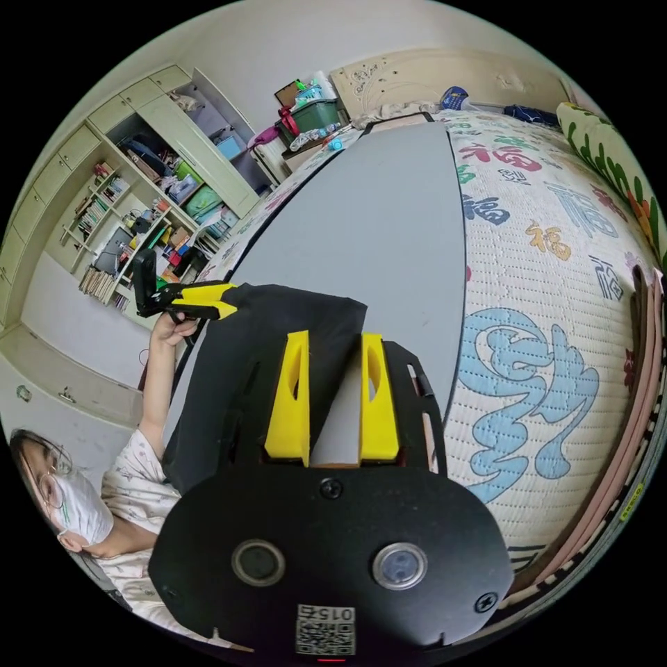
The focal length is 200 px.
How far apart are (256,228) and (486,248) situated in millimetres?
609

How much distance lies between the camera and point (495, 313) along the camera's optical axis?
0.474ft

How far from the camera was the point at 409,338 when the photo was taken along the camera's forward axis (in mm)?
170

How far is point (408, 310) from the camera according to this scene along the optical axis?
0.597ft

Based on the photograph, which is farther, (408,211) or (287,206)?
(287,206)

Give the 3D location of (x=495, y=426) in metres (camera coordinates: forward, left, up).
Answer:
(0.112, -0.127, -0.069)

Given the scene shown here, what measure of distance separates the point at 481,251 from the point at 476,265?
2.5 cm

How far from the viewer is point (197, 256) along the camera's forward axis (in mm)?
1737

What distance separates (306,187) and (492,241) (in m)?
0.558

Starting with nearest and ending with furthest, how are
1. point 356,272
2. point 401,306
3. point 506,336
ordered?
point 506,336 < point 401,306 < point 356,272

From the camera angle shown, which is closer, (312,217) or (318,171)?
(312,217)

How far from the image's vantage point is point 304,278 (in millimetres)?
279

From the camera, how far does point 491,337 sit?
14.0 cm

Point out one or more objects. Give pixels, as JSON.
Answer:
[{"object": "patterned quilt", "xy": [549, 292]}, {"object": "person", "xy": [70, 500]}]

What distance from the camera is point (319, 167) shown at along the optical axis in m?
0.598

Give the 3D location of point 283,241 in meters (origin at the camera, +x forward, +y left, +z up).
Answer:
(0.372, 0.104, 0.202)

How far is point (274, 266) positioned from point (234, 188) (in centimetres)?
240.9

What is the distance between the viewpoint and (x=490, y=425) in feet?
0.377
